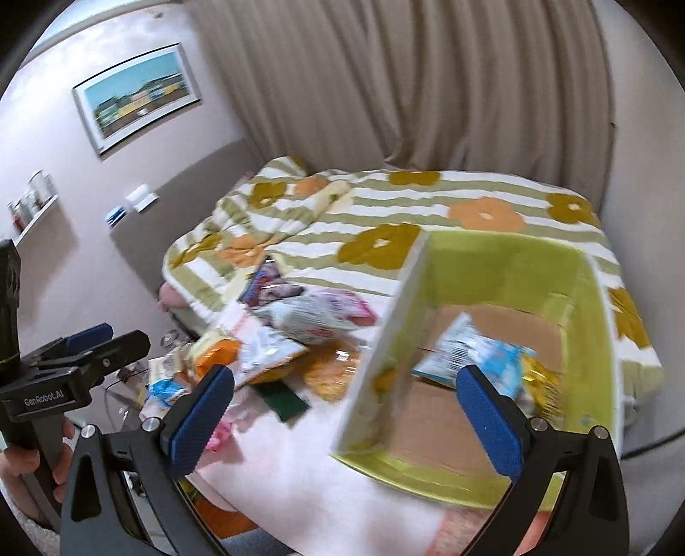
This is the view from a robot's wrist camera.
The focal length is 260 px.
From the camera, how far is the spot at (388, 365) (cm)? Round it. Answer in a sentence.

The depth is 27 cm.

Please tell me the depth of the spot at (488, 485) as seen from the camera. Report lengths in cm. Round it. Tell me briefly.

Somewhere near 19 cm.

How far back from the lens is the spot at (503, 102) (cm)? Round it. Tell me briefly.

79 cm, roughly.

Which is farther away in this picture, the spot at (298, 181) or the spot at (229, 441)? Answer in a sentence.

The spot at (298, 181) is farther.

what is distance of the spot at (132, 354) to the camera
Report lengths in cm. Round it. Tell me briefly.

Looks like 12 cm.

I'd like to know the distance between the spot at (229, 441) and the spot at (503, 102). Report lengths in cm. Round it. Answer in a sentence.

I'd say 149 cm.

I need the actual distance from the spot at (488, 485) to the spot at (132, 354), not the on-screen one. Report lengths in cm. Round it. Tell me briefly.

Around 34 cm.

